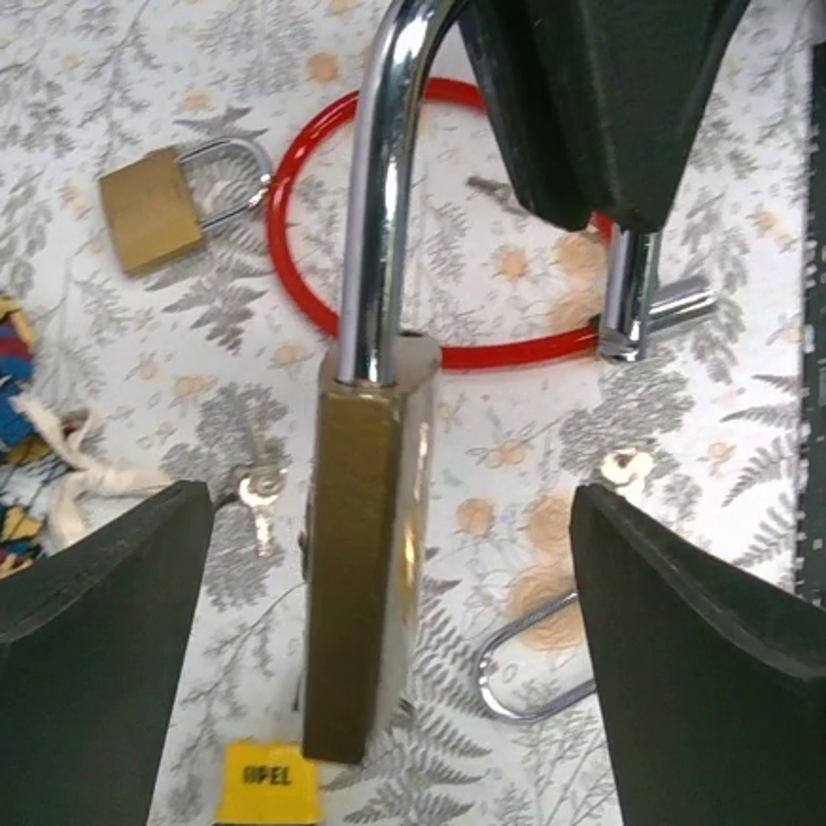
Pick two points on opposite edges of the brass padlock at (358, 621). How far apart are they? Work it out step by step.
Physical size: about 4.9 cm
Edge pixels: (347, 763), (378, 386)
Size in pixels = sqrt((378 - 347)^2 + (763 - 386)^2) = 378 px
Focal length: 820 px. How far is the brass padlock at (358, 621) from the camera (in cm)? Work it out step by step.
Distance = focal length * physical size / size in pixels = 820 * 4.9 / 378 = 10.6 cm
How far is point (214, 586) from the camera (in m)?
0.423
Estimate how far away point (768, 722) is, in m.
0.070
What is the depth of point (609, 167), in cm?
10.7
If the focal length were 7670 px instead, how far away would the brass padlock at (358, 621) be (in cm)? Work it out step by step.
Distance = focal length * physical size / size in pixels = 7670 * 4.9 / 378 = 99.4 cm
